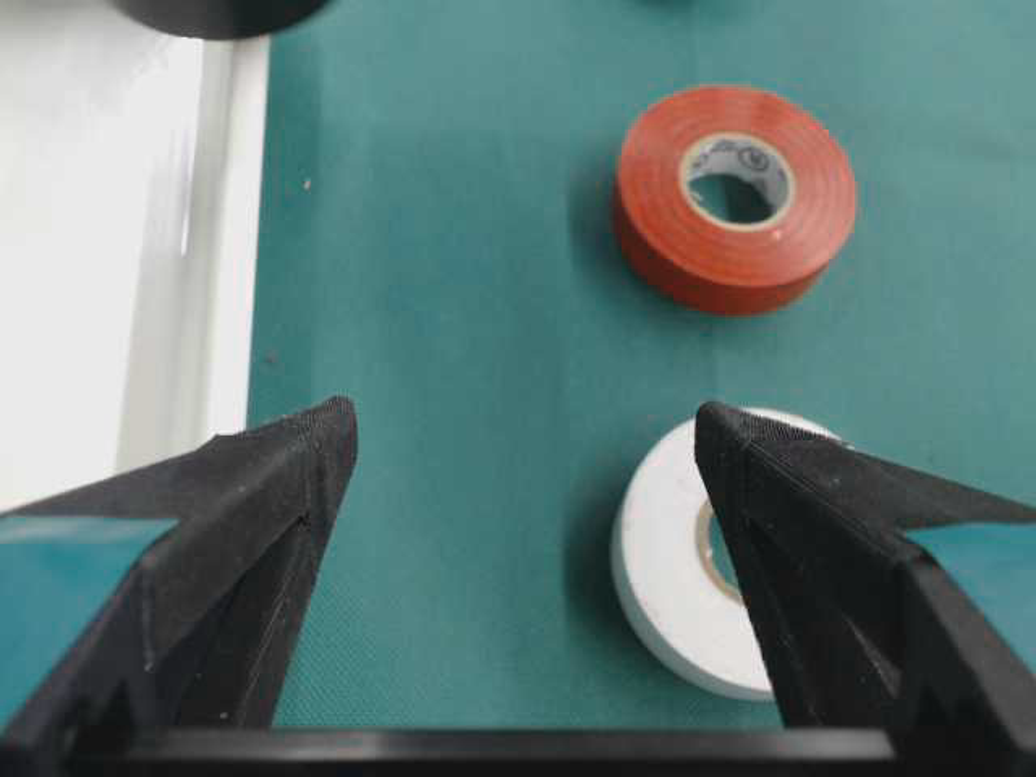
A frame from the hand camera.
How wide is the red roll at pixel (648, 209) from the gripper's point of view, in centimetres? 7.4 cm
nearer the camera? the white roll at pixel (654, 567) or the red roll at pixel (648, 209) The white roll
